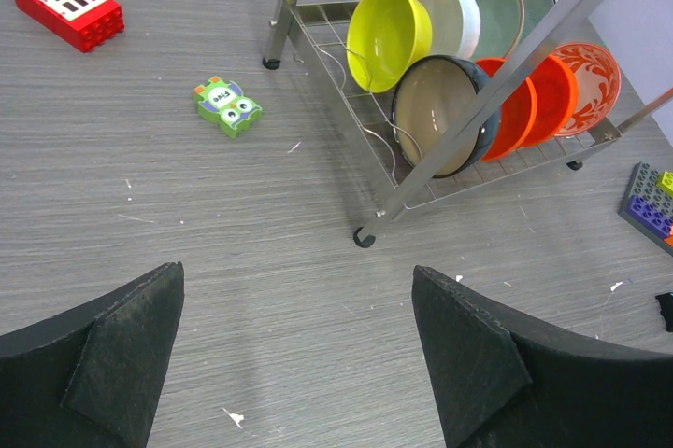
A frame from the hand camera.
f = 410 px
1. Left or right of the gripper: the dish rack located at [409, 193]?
Right
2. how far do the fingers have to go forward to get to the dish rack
16.7 centimetres
